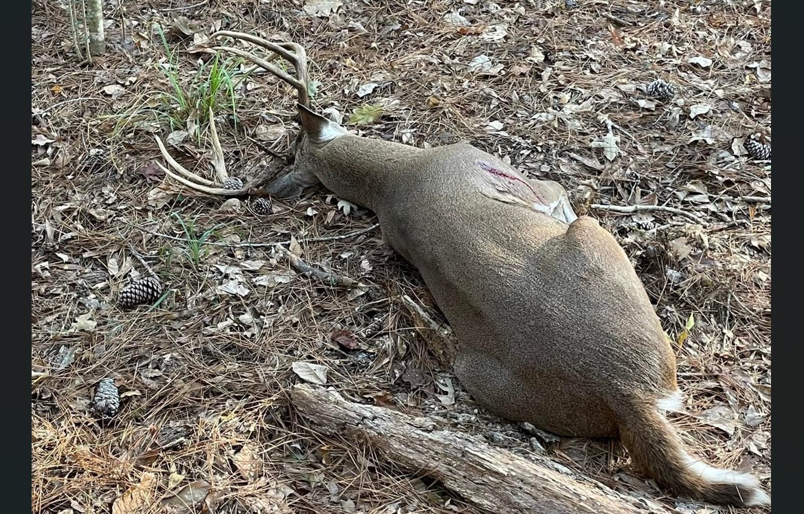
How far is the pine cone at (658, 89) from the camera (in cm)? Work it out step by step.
Opposite edges: (645, 85), (675, 93)
Real size ≈ 21.2 cm
Size in the image = √((675 − 645)² + (93 − 85)²) = 31 px
Focal length ≈ 690 px
Distance = focal length × real size ÷ size in the image = 690 × 21.2 ÷ 31 = 471.9 cm
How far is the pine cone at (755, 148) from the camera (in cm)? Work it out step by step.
Opposite edges: (743, 143), (771, 158)
Real size ≈ 19.5 cm
Size in the image = √((771 − 743)² + (158 − 143)²) = 32 px
Distance = focal length × real size ÷ size in the image = 690 × 19.5 ÷ 32 = 420.5 cm
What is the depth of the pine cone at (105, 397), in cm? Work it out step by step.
Opposite edges: (105, 377), (105, 417)
Real size ≈ 18.8 cm
Size in the image = 417 − 377 = 40 px
Distance = focal length × real size ÷ size in the image = 690 × 18.8 ÷ 40 = 324.3 cm
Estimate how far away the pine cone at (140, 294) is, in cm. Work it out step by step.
Opposite edges: (118, 296), (162, 287)
Real size ≈ 24.8 cm
Size in the image = √((162 − 118)² + (296 − 287)²) = 45 px
Distance = focal length × real size ÷ size in the image = 690 × 24.8 ÷ 45 = 380.3 cm
